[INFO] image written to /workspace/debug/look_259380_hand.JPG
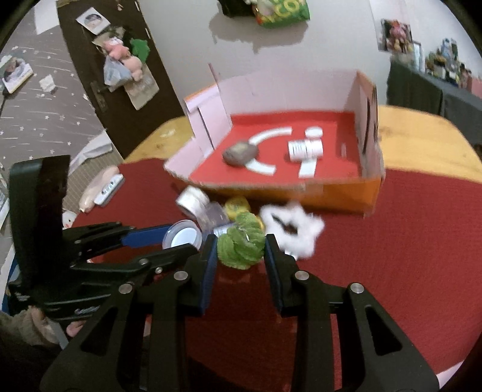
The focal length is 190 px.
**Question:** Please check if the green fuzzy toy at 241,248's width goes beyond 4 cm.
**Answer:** no

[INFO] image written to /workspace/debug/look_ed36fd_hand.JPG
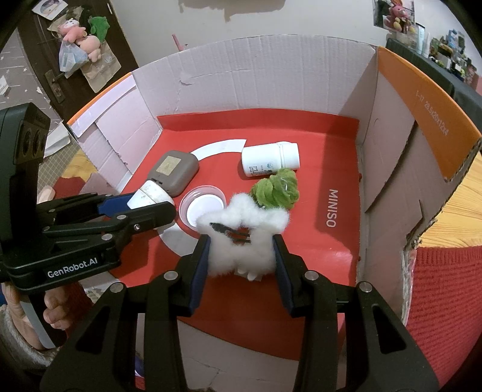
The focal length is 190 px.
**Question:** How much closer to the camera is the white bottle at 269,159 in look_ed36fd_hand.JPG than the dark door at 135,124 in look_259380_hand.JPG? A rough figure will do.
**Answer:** 111 cm

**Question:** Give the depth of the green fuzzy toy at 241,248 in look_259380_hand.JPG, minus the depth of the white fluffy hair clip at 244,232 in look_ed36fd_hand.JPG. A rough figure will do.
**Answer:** -2 cm

